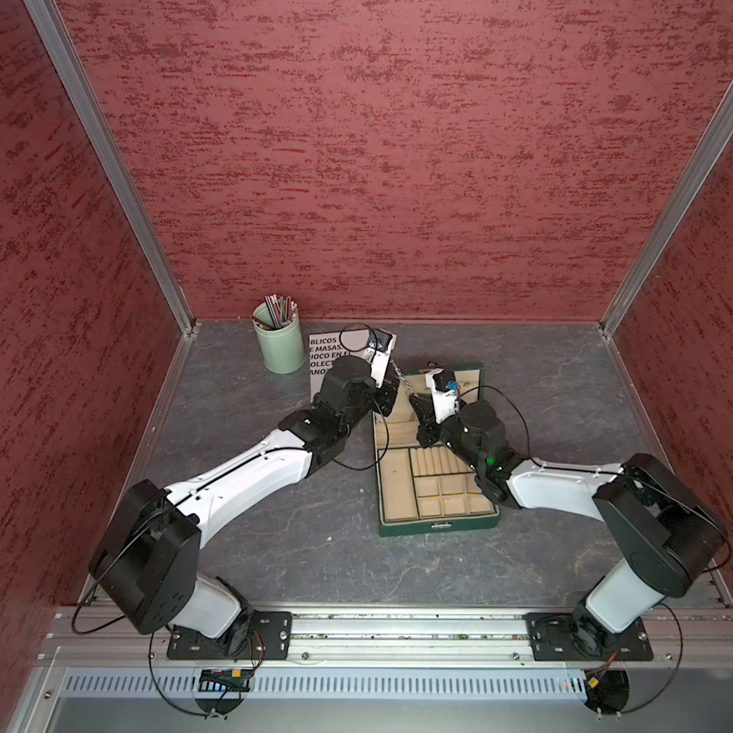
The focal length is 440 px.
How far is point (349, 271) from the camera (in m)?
1.135
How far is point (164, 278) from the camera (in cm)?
111.9
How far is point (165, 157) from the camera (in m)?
0.914
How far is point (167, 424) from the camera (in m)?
1.028
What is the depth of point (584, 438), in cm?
101.6
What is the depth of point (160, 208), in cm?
100.6
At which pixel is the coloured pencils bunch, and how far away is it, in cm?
(280, 311), 106.3 cm
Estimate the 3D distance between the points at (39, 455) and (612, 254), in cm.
127.0
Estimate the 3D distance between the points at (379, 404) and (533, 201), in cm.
59.6
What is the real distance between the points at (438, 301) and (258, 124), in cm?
61.3
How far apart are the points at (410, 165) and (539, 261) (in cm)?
41.9
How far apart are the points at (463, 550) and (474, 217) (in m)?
0.716
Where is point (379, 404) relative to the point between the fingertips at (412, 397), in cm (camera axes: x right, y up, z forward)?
-6.6, -0.1, -13.5
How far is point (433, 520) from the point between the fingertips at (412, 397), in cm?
23.6
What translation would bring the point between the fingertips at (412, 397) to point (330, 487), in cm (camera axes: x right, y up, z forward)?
-16.9, -19.3, 4.4
